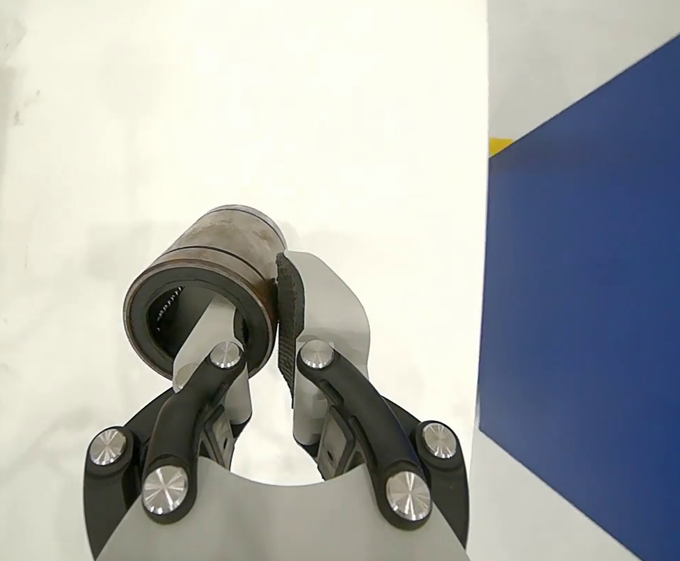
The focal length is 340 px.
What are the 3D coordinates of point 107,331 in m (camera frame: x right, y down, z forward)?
(-0.144, 0.033, 0.192)

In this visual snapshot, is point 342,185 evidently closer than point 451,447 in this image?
No

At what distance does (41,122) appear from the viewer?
7.25 inches

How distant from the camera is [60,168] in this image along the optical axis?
186 millimetres

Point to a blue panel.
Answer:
(624,298)

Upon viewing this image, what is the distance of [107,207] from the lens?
0.623 ft

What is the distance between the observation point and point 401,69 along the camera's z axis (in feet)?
0.710

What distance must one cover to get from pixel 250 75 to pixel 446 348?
213 mm

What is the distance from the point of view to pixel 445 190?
0.721 feet

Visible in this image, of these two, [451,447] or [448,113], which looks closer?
[451,447]

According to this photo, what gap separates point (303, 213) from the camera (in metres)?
0.207

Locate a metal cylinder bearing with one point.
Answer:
(207, 287)

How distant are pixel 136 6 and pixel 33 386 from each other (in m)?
0.254

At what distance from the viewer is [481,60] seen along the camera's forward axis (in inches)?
8.84

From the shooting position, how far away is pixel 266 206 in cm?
20.5

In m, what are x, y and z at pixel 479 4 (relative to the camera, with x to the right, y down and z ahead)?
(0.096, -0.188, 0.225)

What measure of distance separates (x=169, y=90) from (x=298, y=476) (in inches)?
10.41

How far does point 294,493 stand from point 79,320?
7.71 inches

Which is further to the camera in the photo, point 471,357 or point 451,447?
point 471,357
